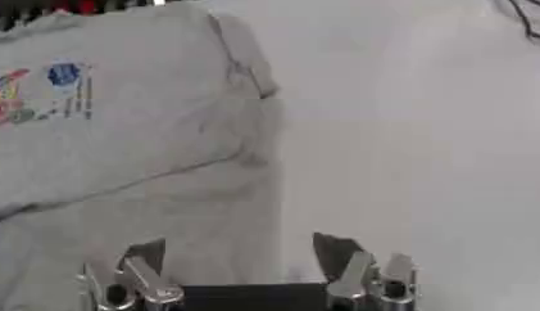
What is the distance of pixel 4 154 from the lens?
1.116 ft

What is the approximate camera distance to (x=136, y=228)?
27.2cm

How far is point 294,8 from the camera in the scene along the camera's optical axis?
596mm

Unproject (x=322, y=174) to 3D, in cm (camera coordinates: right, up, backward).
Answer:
(3.7, -1.3, -31.1)

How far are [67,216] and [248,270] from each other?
5.28 inches

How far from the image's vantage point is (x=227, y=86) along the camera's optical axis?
1.364 ft

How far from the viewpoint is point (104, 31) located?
1.831ft

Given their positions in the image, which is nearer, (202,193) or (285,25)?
(202,193)

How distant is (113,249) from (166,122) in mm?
142

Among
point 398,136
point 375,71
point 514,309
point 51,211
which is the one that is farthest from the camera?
point 375,71

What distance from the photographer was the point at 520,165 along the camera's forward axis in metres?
0.312

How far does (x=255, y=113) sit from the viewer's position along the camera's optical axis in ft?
1.237

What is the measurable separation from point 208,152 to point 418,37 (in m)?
0.295

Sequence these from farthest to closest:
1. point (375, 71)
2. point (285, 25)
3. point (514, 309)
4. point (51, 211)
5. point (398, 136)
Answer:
point (285, 25)
point (375, 71)
point (398, 136)
point (51, 211)
point (514, 309)

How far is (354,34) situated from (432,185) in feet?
0.885

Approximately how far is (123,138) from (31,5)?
4.453 ft

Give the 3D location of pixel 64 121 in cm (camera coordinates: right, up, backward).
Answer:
(-19.0, 3.2, -37.8)

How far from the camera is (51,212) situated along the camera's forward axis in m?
0.284

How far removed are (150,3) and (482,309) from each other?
1.222m

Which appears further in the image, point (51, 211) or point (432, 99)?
point (432, 99)

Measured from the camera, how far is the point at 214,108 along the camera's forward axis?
1.265ft

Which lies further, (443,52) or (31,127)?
(443,52)

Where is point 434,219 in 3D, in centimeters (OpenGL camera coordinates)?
(10.2, -4.0, -27.4)
